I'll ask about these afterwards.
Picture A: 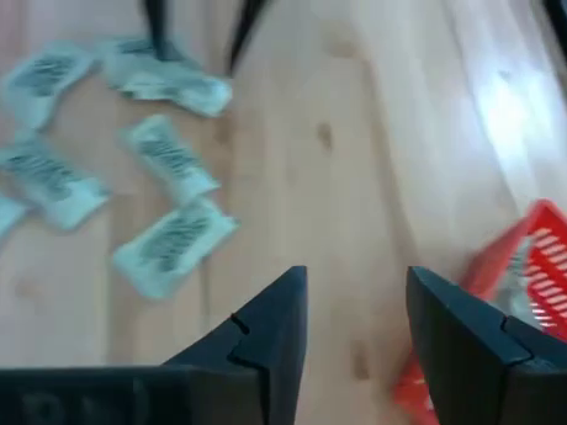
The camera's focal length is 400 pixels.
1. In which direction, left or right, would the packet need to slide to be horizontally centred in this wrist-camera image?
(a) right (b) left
a
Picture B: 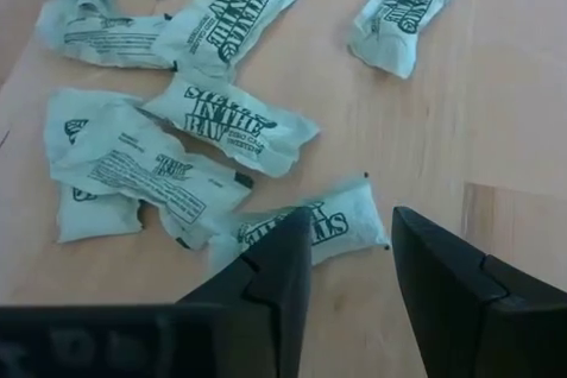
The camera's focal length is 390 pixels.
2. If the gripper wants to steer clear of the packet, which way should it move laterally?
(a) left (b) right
a
